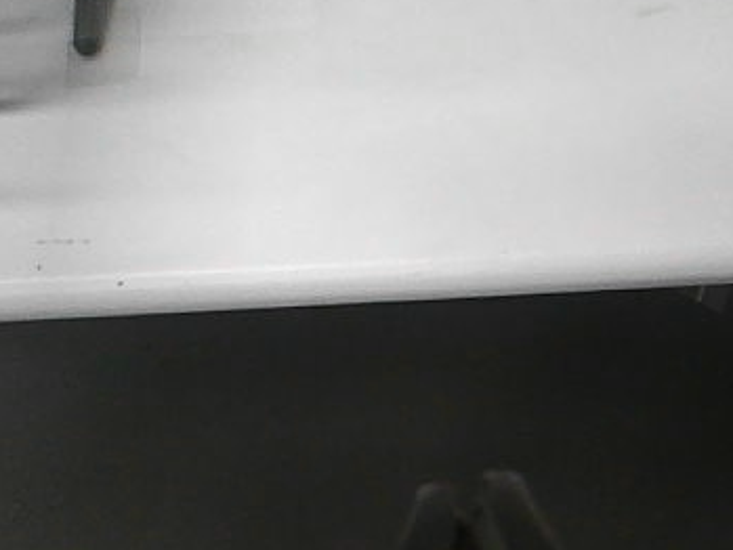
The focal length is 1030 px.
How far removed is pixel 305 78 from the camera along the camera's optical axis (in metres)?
0.446

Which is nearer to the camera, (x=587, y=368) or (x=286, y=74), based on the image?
(x=286, y=74)

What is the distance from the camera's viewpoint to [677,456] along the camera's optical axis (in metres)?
1.092

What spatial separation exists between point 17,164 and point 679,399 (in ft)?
2.815

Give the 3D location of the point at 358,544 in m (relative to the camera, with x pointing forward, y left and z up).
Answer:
(1.084, 0.008, -0.282)

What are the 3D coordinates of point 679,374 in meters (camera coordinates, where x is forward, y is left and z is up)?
(1.132, -0.350, -0.112)

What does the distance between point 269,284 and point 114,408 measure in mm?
815

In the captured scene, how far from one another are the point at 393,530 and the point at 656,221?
2.457 ft

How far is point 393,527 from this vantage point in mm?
1088

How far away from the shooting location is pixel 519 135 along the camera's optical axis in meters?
0.425

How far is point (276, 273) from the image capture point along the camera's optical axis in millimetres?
407

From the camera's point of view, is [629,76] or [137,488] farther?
[137,488]

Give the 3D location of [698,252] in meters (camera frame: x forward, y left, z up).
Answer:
(0.395, -0.129, 0.009)

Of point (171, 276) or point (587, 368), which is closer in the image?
point (171, 276)

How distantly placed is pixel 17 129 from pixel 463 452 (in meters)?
0.758

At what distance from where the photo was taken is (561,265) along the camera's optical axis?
15.75 inches

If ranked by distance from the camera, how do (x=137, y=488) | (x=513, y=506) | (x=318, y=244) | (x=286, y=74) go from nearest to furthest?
(x=513, y=506), (x=318, y=244), (x=286, y=74), (x=137, y=488)

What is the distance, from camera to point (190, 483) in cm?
112.9

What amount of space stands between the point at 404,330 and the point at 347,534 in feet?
0.766

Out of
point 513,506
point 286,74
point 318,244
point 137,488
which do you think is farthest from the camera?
point 137,488

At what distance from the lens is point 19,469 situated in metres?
1.158

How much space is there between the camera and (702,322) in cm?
115.6

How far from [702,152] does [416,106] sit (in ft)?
0.393
